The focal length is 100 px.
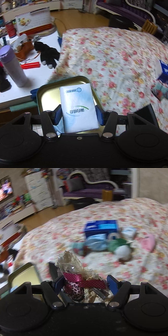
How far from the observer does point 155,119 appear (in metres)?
0.185

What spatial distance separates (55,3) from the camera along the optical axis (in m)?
1.560

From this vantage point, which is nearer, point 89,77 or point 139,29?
point 89,77

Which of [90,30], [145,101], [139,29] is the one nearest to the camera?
[145,101]

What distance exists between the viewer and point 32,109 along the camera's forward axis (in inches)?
16.36

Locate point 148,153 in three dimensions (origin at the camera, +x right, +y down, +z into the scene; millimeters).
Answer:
(39, 40, 36)

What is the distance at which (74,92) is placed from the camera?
0.456 feet

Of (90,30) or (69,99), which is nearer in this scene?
(69,99)

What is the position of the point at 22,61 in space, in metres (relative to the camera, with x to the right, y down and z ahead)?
(-0.323, -0.120, 0.422)

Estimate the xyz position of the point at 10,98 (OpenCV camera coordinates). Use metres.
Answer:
(-0.303, 0.062, 0.312)

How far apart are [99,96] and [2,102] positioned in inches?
15.79

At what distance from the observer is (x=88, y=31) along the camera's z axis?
0.485 m

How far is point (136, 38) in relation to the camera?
51.1 cm

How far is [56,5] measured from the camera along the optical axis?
1.608 metres

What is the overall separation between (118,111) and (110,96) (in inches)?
2.30

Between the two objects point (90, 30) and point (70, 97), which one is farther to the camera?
point (90, 30)

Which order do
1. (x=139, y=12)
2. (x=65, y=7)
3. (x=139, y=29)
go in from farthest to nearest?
(x=65, y=7)
(x=139, y=12)
(x=139, y=29)

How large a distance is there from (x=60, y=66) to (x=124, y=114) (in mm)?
270

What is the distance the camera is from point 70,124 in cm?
11.7

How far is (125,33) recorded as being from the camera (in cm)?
52.7

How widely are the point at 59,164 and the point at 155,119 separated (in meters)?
0.252

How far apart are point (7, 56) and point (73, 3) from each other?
2.501 meters

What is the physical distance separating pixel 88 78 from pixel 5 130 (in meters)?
0.329
